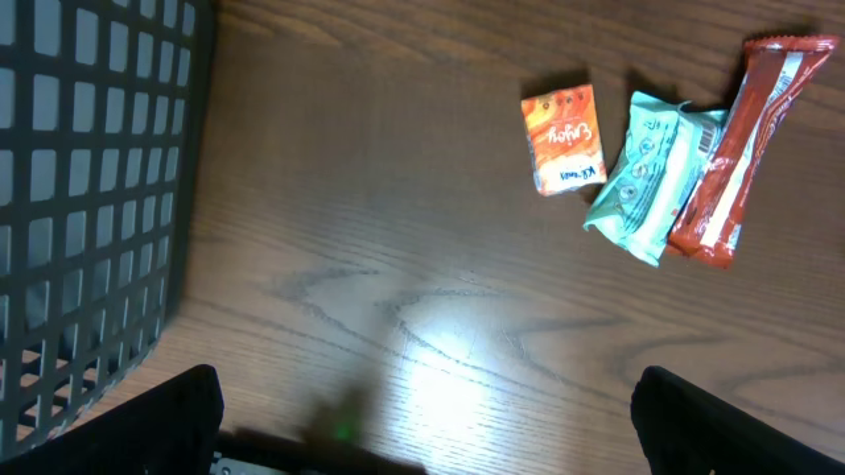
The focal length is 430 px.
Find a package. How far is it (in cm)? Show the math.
Position in the image: (674, 136)
Edge pixels: (626, 248), (681, 105)
Size in pixels = √((681 − 626)² + (248 − 105)²) = 153 px
Real size ≈ 11.5 cm
Depth = focal length × real size ÷ size in pixels = 430 × 11.5 ÷ 153 = 32.3 cm
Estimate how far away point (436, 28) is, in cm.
34.2
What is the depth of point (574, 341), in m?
0.380
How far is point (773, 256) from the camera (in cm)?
35.1
